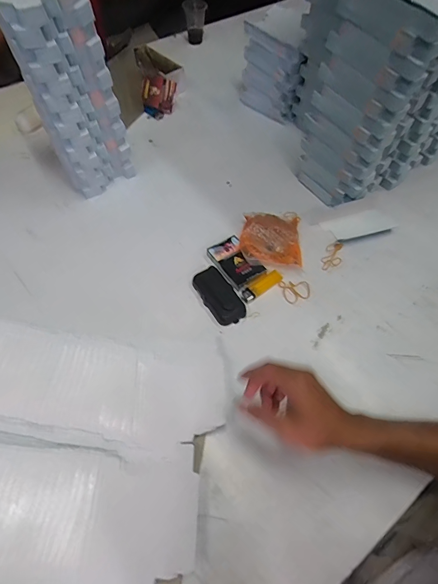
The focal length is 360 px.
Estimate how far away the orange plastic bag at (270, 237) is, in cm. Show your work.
Edge pixels: (239, 240), (299, 240)
Actual size ≈ 10.9 cm
Apparent size = 299 - 239 = 60 px
Depth = focal length * actual size / apparent size = 360 * 10.9 / 60 = 65.4 cm
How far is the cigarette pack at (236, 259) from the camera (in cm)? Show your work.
Edge pixels: (214, 244), (248, 283)
Actual size ≈ 9.1 cm
Apparent size = sqrt((248 - 214)^2 + (283 - 244)^2) = 52 px
Depth = focal length * actual size / apparent size = 360 * 9.1 / 52 = 63.0 cm
